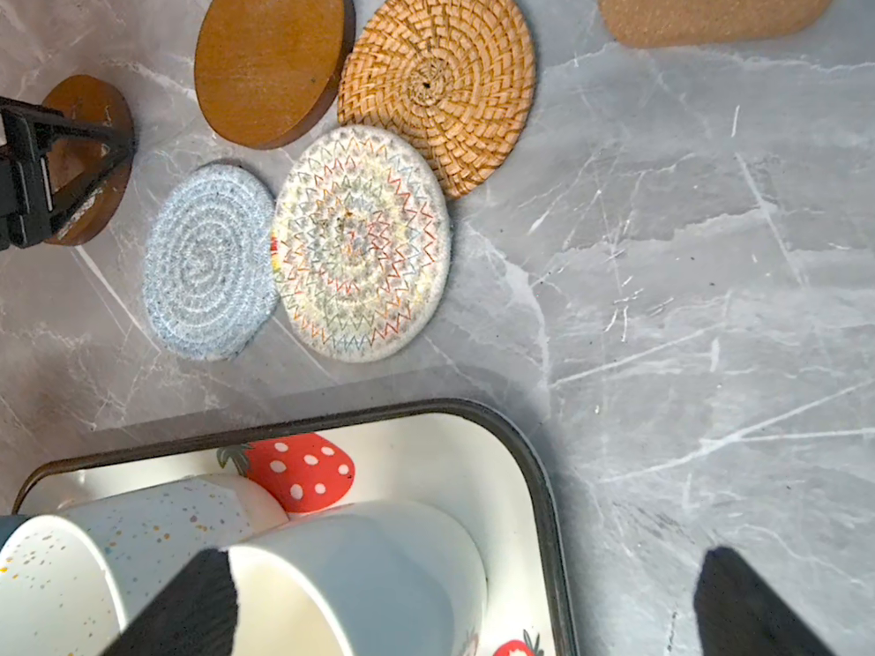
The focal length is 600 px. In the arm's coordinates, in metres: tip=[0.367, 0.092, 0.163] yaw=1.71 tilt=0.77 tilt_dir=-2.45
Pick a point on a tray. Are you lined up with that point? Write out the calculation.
Tray: at (545, 507)
Where the gripper would land if lowered straight down: (645, 445)
Offset right in the picture: about -0.034 m
Offset up in the picture: about -0.021 m
Picture right, in the arm's axes = (cos(yaw), sin(yaw)) = (cos(1.71), sin(1.71)) = (-0.139, 0.990)
Picture up, in the arm's axes = (-sin(yaw), cos(yaw)) = (-0.990, -0.139)
Move = offset right * picture right + offset up * picture up = -0.034 * (-0.139, 0.990) + (-0.021) * (-0.990, -0.139) = (0.026, -0.031) m
Target = tip + move = (0.367, 0.092) + (0.026, -0.031) = (0.393, 0.061) m
Length of the move = sqrt(0.026^2 + (-0.031)^2) = 0.040 m
Lined up (within 0.02 m)? 0.040 >= 0.02, so no
